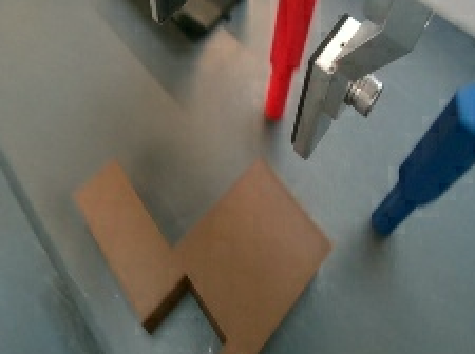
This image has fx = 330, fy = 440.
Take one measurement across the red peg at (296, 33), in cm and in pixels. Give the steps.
Actual size ≈ 1.9 cm
Edge pixels: (276, 31), (307, 35)
Size in the image = √((307 − 276)² + (35 − 31)²) = 31 px
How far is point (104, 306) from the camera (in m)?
0.203
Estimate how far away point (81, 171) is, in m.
0.239
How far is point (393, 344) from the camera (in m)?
0.194
